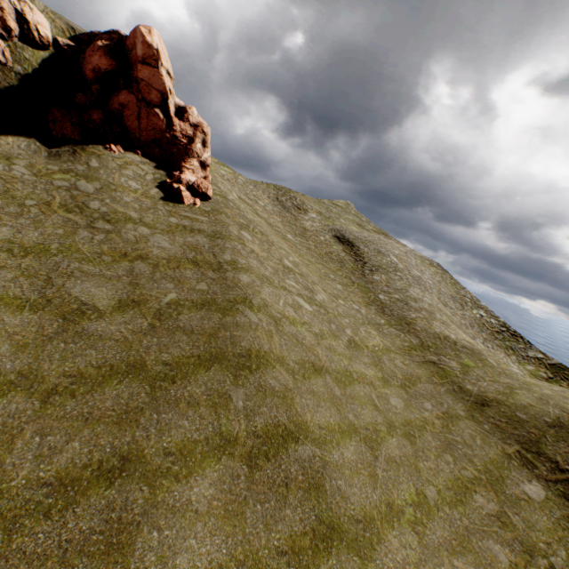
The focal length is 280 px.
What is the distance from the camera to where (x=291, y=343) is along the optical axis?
14812 millimetres

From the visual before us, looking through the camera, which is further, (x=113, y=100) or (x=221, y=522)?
(x=113, y=100)

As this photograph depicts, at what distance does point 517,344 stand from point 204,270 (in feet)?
147

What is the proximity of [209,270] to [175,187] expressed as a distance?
8347 millimetres

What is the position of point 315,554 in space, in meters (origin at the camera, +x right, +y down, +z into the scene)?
(0.92, 8.09, 8.53)

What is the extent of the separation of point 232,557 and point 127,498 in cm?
327

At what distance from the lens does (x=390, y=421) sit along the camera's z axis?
1487 centimetres

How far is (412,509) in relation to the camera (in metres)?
11.2

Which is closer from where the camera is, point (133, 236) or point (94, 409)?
point (94, 409)

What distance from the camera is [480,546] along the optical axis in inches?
443

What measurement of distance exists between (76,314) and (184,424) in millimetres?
6153

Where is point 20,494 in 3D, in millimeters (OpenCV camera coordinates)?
(-6620, 5263, 7121)

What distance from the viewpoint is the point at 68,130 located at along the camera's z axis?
18.7m

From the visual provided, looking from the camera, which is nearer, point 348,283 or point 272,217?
point 348,283

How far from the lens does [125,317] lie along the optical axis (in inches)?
465

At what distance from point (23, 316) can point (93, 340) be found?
2514 millimetres

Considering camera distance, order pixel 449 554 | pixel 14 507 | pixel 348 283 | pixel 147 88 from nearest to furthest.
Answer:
1. pixel 14 507
2. pixel 449 554
3. pixel 147 88
4. pixel 348 283

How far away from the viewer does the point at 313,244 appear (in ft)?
116

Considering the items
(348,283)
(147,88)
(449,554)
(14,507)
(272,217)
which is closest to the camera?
(14,507)

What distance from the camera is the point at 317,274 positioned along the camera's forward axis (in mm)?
27734

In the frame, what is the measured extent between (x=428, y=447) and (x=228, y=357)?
11430 millimetres

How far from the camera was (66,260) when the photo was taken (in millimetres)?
12680

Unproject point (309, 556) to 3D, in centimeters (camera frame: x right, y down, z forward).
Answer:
(75, 806, 845)
